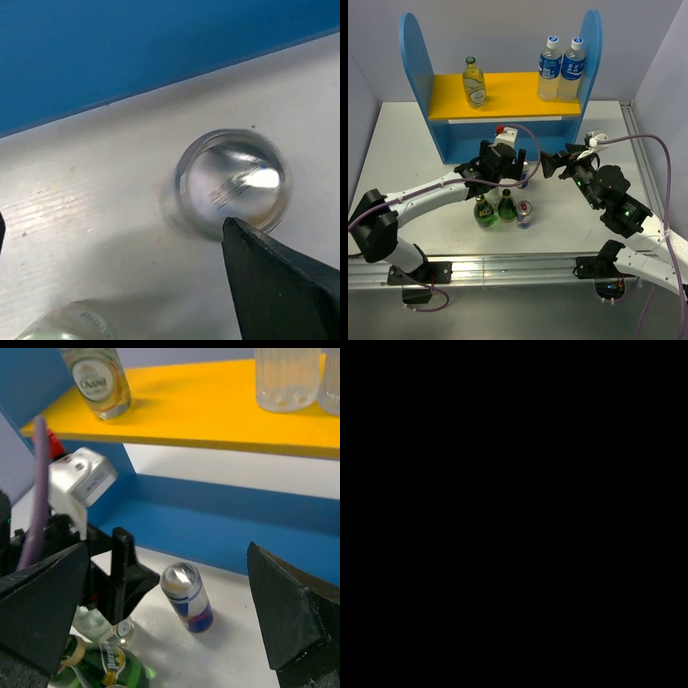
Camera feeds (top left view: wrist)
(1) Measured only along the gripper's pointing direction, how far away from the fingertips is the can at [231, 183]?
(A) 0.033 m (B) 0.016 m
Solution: (B)
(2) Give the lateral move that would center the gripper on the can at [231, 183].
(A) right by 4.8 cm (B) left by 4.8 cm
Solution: (A)
